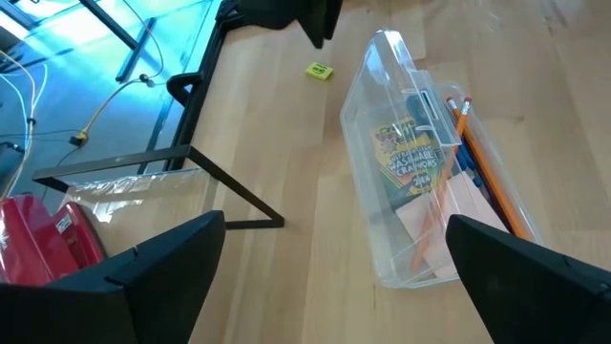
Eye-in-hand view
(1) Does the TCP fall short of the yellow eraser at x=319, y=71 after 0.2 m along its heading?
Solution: yes
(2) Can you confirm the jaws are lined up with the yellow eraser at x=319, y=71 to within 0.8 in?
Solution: no
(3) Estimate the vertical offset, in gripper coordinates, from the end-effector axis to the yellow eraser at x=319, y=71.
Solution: up: 0.043 m
